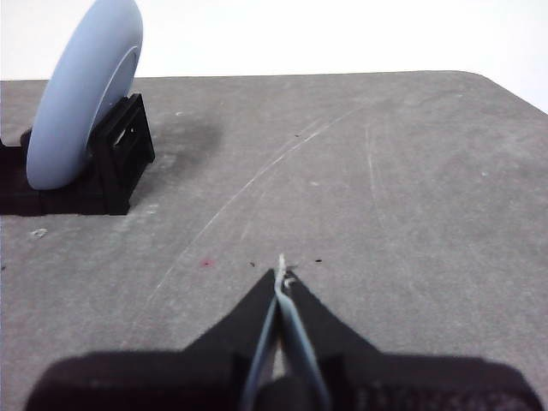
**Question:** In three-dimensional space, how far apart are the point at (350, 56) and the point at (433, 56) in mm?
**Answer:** distance from the point at (350, 56) to the point at (433, 56) is roughly 157 millimeters

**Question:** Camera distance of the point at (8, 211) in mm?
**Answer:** The camera sees the point at (8, 211) at a depth of 362 millimeters.

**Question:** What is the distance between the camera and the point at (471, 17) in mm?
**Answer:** From the lens, the point at (471, 17) is about 692 millimeters away.

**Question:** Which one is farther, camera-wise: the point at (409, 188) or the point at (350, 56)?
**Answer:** Looking at the point at (409, 188) and the point at (350, 56), the one further back is the point at (350, 56).

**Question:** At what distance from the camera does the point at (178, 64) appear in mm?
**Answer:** Along the camera's viewing axis, the point at (178, 64) is 724 millimeters out.

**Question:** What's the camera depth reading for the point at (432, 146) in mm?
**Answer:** The photo places the point at (432, 146) at a depth of 484 millimeters.

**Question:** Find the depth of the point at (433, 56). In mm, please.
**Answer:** The camera is separated from the point at (433, 56) by 730 millimeters.

